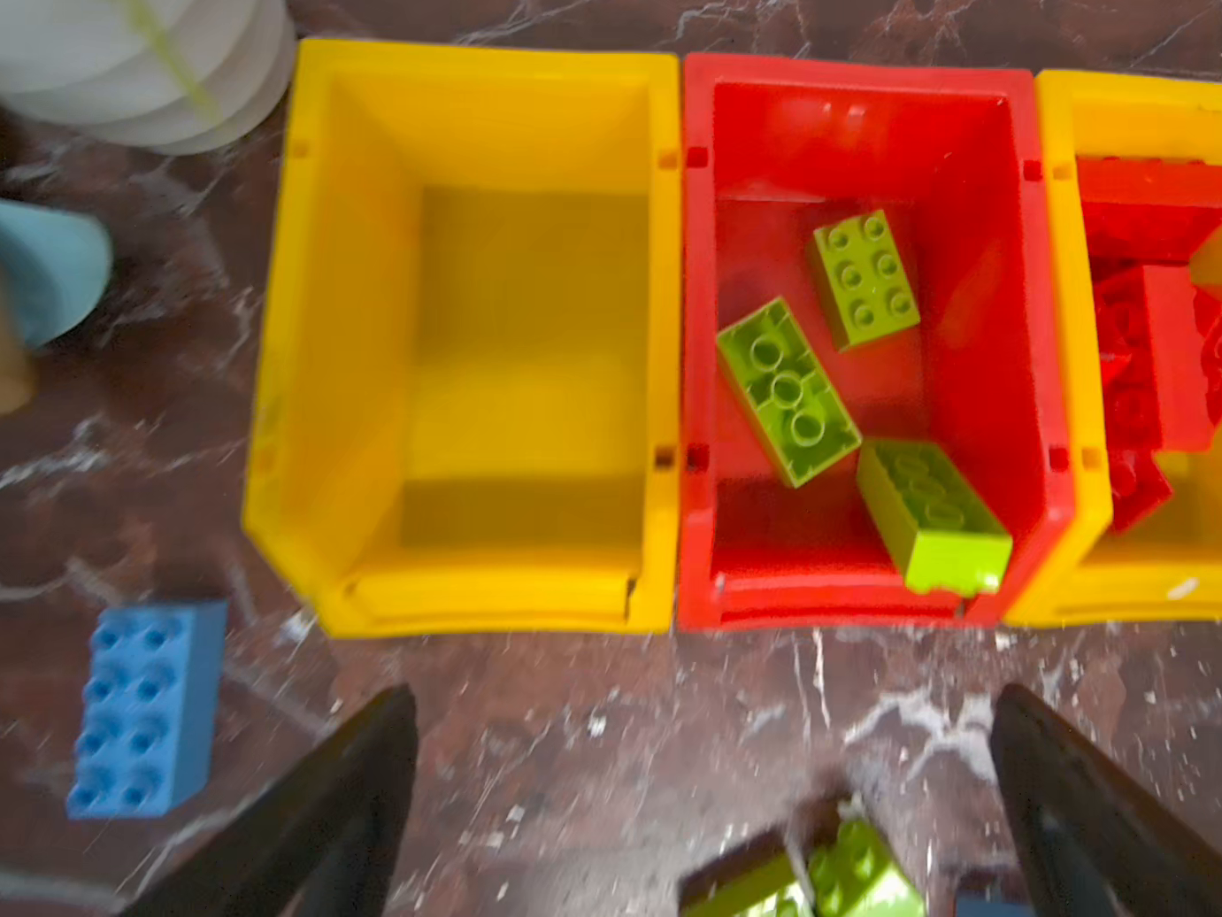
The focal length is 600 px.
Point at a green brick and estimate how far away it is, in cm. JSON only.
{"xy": [789, 398], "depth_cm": 24.2}
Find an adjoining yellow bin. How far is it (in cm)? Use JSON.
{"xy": [459, 494], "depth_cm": 24.4}
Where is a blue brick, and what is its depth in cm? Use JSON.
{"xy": [152, 686], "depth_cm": 21.2}
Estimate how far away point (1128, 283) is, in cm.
22.5
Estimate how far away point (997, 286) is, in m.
0.211
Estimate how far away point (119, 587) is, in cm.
23.3
